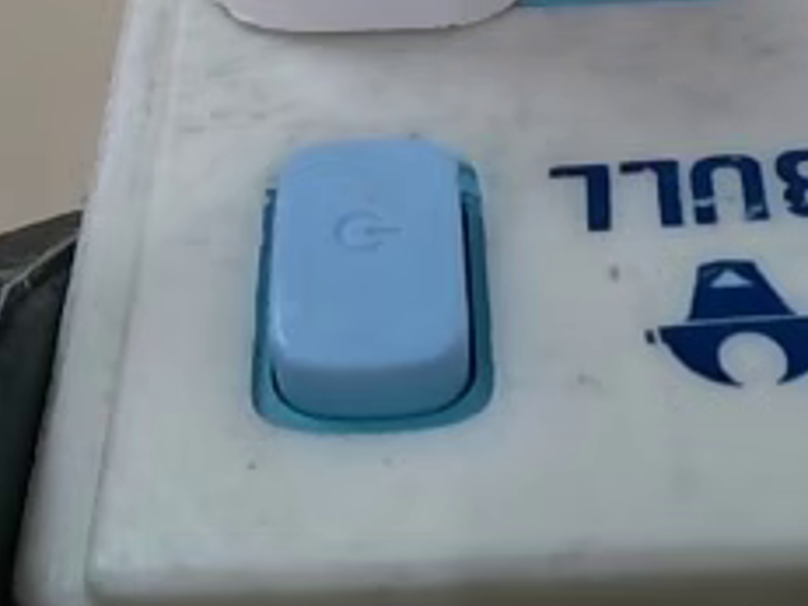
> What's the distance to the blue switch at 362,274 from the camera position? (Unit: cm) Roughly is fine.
7
